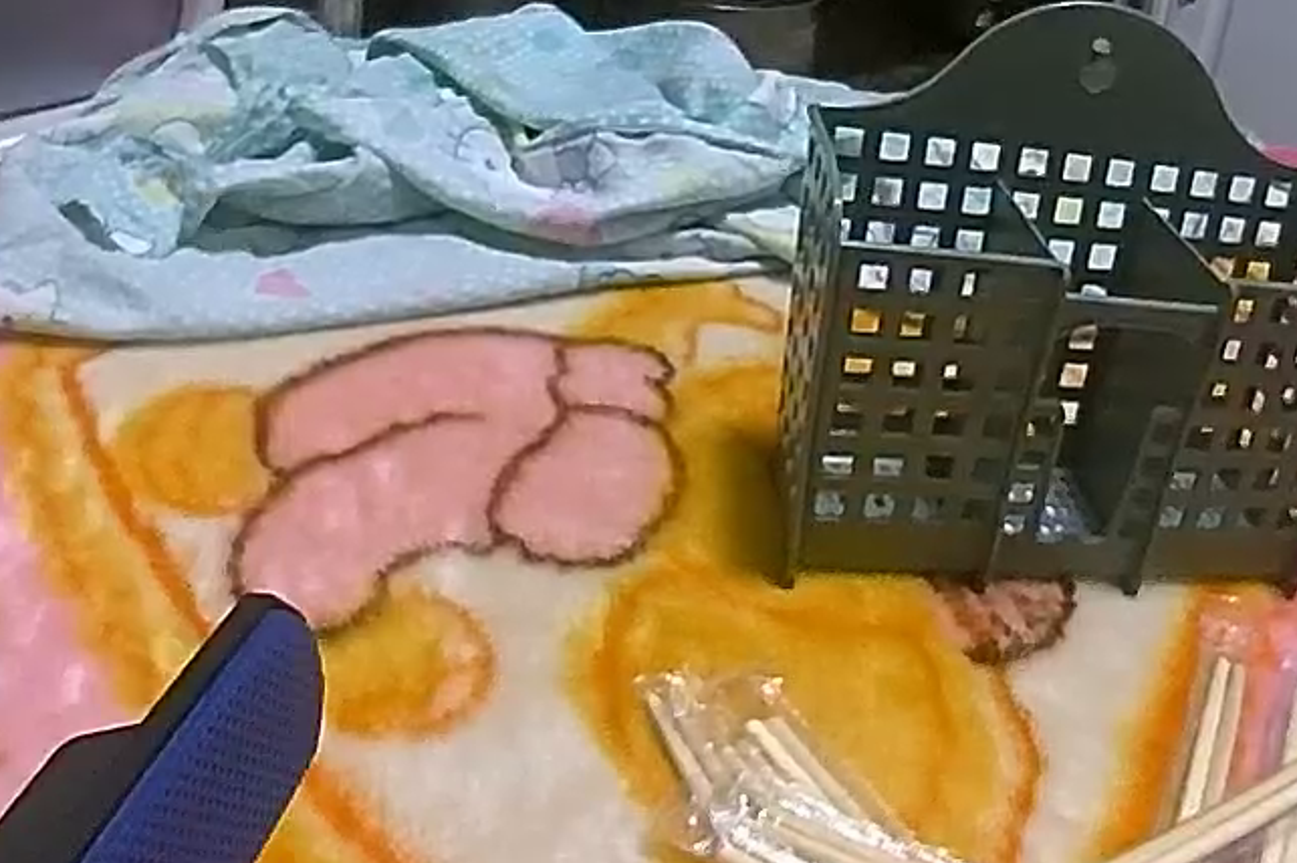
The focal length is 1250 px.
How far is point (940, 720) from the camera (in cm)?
30.9
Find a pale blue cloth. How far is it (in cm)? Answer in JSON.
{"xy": [267, 172], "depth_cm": 45.4}
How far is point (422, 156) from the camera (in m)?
0.509
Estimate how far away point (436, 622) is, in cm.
31.3
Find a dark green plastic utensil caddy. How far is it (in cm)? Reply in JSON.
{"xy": [1187, 390], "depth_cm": 34.2}
